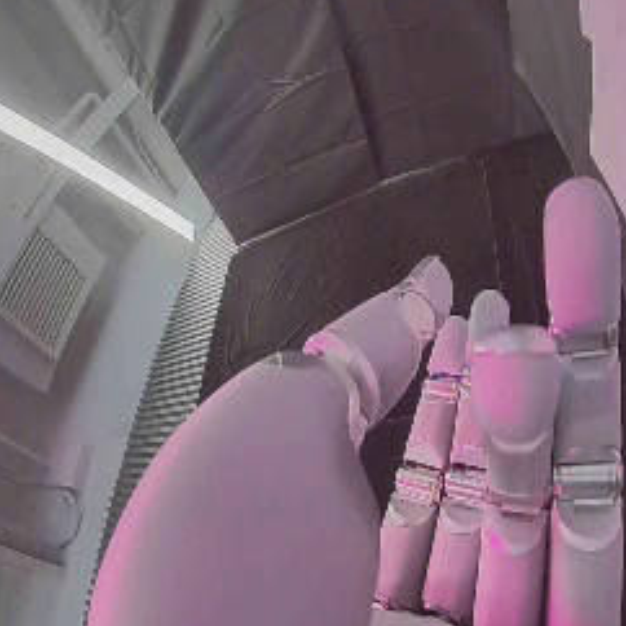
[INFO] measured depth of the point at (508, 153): 1057 millimetres
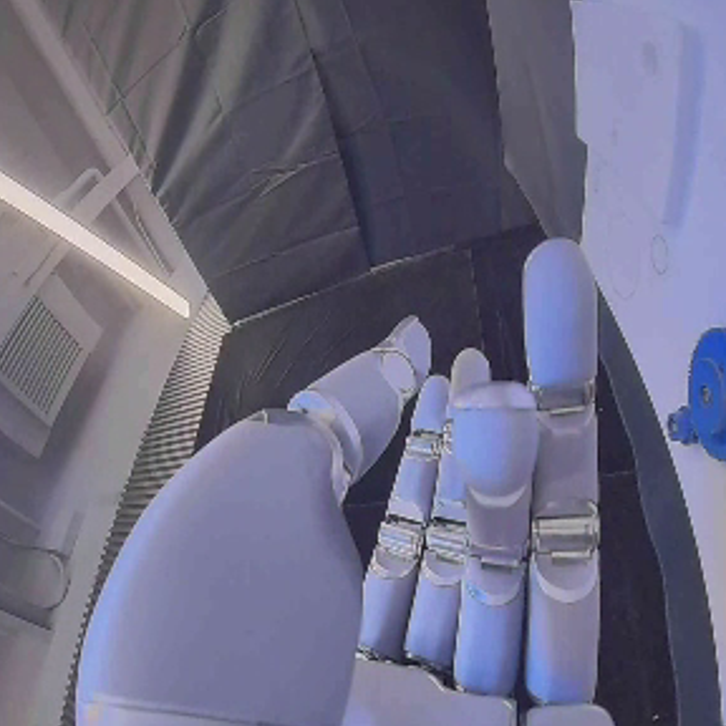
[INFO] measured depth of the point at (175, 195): 1187 millimetres
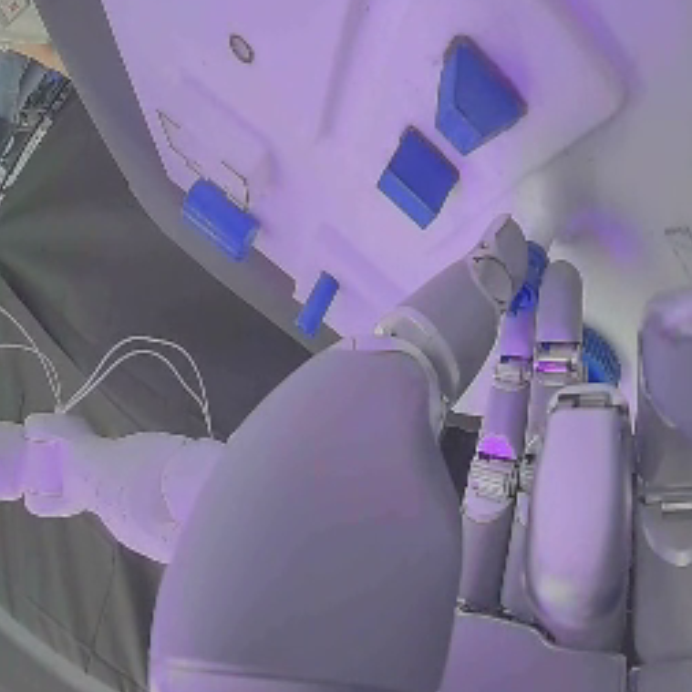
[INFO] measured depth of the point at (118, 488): 343 millimetres
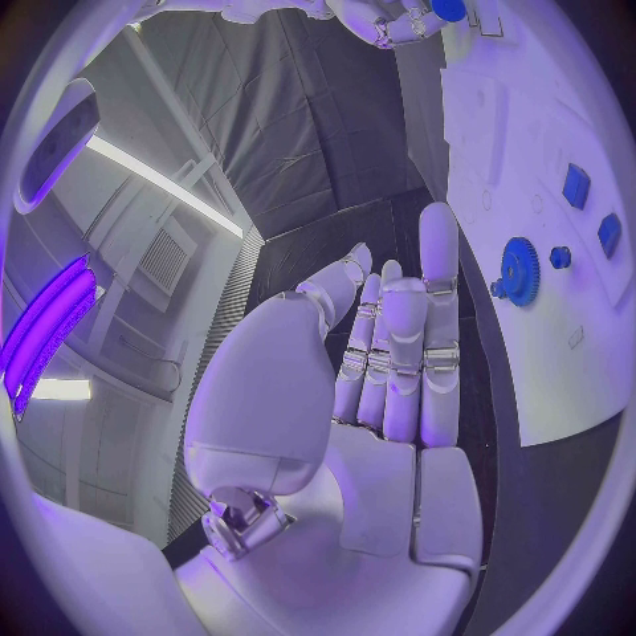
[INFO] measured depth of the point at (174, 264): 1442 millimetres
